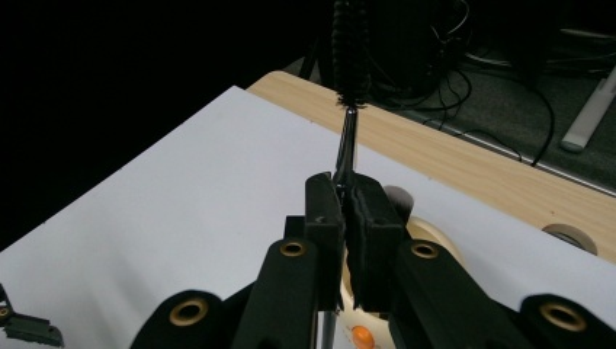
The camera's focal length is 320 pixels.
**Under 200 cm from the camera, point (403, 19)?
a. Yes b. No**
a

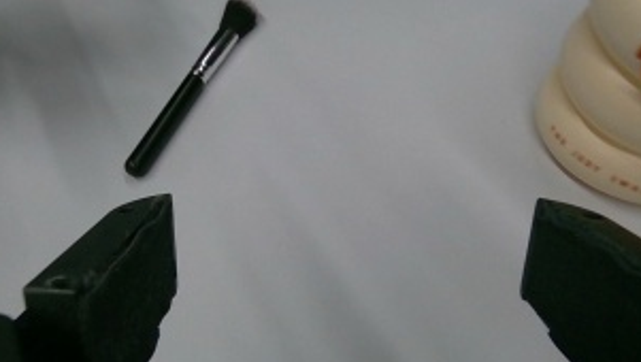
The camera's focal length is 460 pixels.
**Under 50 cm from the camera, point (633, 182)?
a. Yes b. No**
a

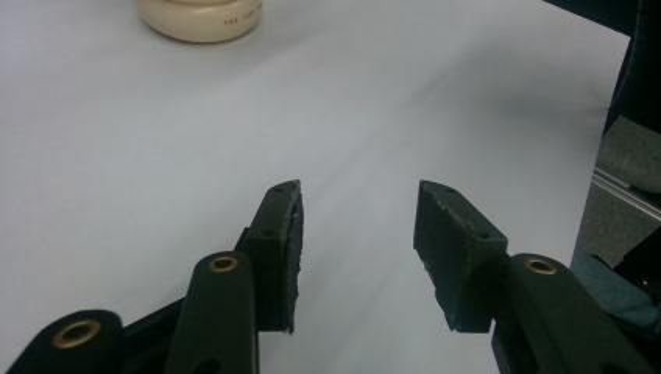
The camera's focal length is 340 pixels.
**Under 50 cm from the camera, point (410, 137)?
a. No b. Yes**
b

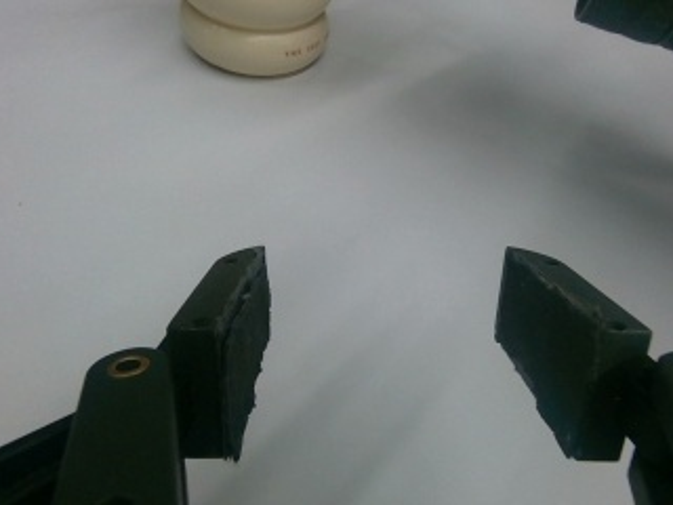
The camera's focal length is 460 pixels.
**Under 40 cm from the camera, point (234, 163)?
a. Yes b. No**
a

